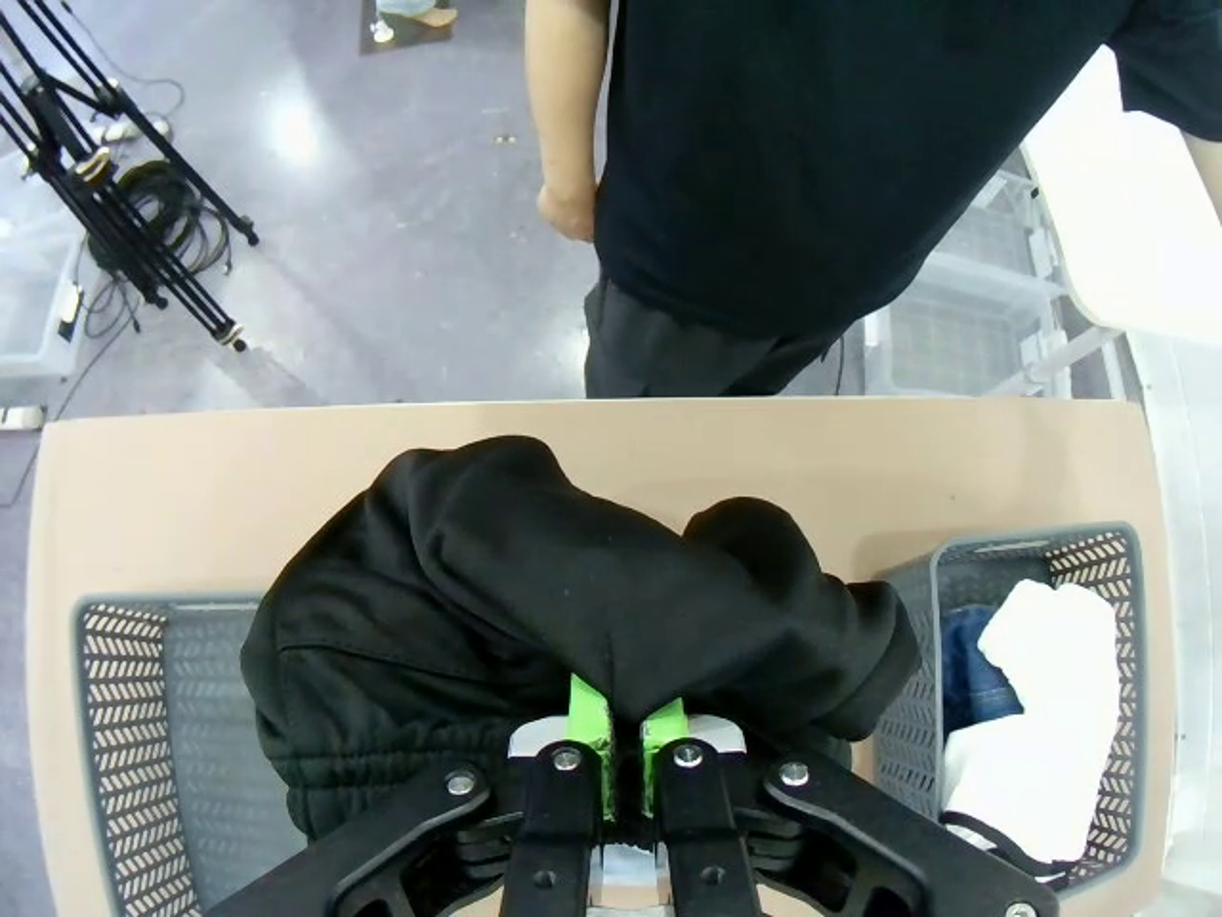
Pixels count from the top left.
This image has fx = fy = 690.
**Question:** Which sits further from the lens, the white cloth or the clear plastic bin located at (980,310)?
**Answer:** The clear plastic bin.

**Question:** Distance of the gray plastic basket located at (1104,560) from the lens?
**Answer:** About 48.8 centimeters.

